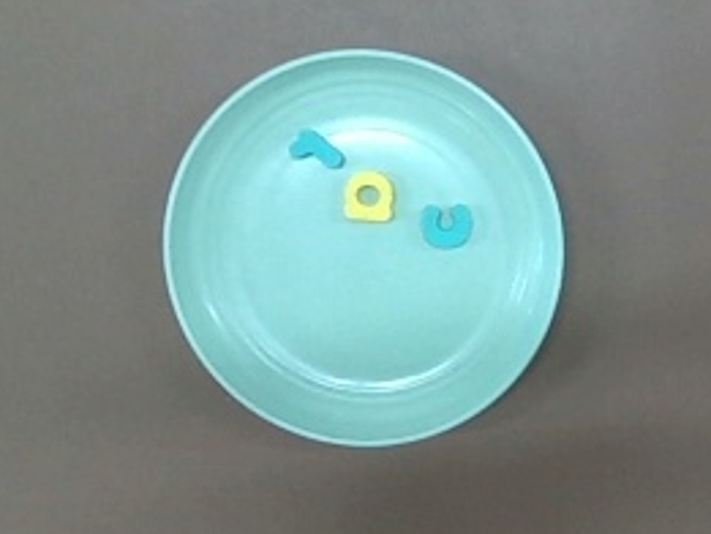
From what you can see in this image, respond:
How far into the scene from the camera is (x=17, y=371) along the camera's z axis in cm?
57.9

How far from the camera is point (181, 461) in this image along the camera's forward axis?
1.887ft

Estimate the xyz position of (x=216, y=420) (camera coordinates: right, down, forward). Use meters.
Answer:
(-0.072, 0.082, 0.570)

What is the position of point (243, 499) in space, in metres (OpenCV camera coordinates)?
(-0.058, 0.125, 0.574)

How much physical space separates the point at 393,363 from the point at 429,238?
0.222 feet

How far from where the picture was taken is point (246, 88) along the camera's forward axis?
51.8cm

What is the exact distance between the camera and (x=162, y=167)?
555 mm

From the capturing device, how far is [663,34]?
20.26 inches

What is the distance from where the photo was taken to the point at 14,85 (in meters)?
0.558

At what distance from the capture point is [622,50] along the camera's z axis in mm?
518

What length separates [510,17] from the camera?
1.716 feet

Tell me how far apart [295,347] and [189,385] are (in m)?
0.063

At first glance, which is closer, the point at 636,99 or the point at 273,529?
the point at 636,99

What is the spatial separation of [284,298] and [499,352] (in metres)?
0.113

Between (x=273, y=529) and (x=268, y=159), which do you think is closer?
(x=268, y=159)

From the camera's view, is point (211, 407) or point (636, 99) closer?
point (636, 99)

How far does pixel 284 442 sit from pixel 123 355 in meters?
0.096

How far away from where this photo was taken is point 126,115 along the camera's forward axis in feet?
1.815

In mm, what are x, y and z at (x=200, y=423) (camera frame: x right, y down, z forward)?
(-81, 83, 571)

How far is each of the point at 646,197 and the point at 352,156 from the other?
0.494ft

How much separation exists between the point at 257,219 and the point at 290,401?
0.310ft
